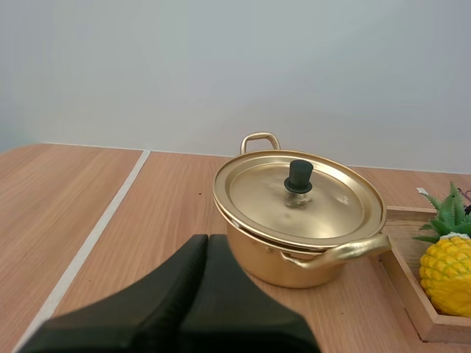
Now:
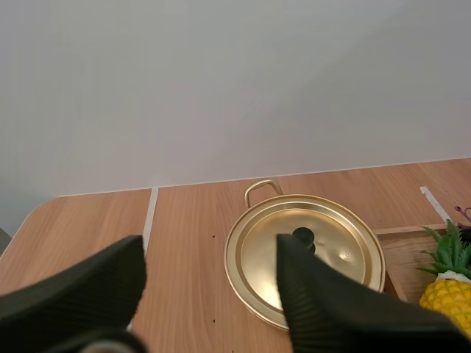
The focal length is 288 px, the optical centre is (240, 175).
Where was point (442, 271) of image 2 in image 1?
[445, 233]
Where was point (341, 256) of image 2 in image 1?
[339, 199]
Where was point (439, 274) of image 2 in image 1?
[442, 237]
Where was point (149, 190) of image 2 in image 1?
[140, 151]
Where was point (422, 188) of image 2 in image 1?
[418, 188]
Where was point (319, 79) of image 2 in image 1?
[329, 55]
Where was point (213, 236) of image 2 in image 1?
[200, 193]
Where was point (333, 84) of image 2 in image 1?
[341, 63]
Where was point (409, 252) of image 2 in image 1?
[407, 231]
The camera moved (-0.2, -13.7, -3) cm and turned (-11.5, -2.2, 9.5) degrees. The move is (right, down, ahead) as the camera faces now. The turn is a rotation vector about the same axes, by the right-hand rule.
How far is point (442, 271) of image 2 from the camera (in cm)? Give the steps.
Match in image 1: (445, 233)
Lens distortion: small
Without the rotation = (445, 233) rotated by (11.5, 2.2, -9.5) degrees = (462, 139)
Parallax in y = 139 - 271 = -132 px
Pixels from centre = 139 - 175 = -36 px
Depth = (focal length * move down - pixels from centre * move ahead) / parallax = (288 * (-13.7) - (-36) * (-3)) / (-132) = (-3945.6 - 108) / (-132) = -4053.6 / (-132) = 30.7 cm
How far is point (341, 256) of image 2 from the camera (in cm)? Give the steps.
Match in image 1: (339, 199)
Lens distortion: small
Without the rotation = (339, 199) rotated by (11.5, 2.2, -9.5) degrees = (350, 123)
Parallax in y = 123 - 256 = -133 px
Pixels from centre = 123 - 175 = -52 px
Depth = (focal length * move down - pixels from centre * move ahead) / parallax = (288 * (-13.7) - (-52) * (-3)) / (-133) = (-3945.6 - 156) / (-133) = -4101.6 / (-133) = 30.8 cm
